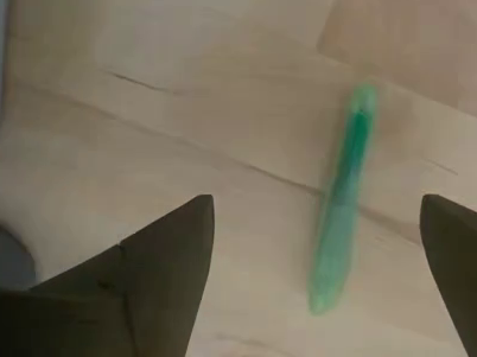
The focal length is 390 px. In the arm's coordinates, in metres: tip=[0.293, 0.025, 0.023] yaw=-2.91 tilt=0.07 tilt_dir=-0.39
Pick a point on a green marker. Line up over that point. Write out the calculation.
Green marker: at (339, 205)
Where the gripper would land: (318, 166)
Error right in the image ≈ 0.009 m
Error up in the image ≈ -0.014 m
Image right, in the arm's axes = (cos(yaw), sin(yaw)) = (cos(-2.91), sin(-2.91)) = (-0.973, -0.230)
Image up, in the arm's axes = (-sin(yaw), cos(yaw)) = (0.230, -0.973)
Move = error right * image right + error up * image up = 0.009 * (-0.973, -0.230) + (-0.014) * (0.230, -0.973) = (-0.012, 0.012) m
Goal = tip + move = (0.293, 0.025) + (-0.012, 0.012) = (0.281, 0.037) m
Distance to move = sqrt((-0.012)^2 + 0.012^2) = 0.017 m
Lined up already (within 0.02 m)? 0.017 < 0.02, so yes
